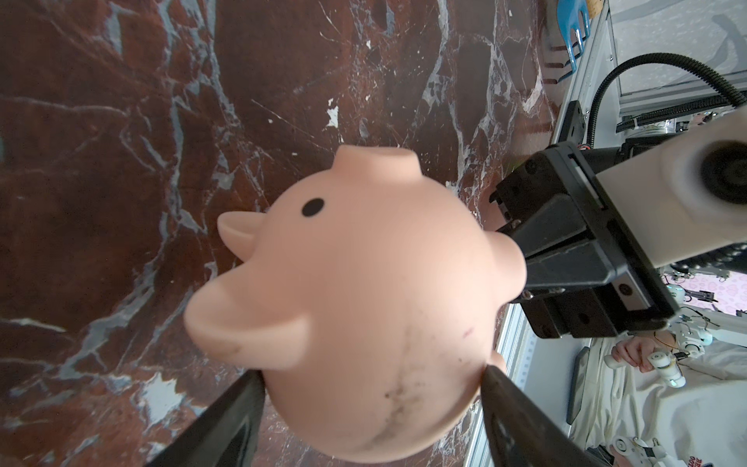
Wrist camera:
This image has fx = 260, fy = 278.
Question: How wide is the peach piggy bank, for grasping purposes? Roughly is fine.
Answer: 0.09 meters

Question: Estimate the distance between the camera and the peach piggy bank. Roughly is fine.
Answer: 0.07 meters

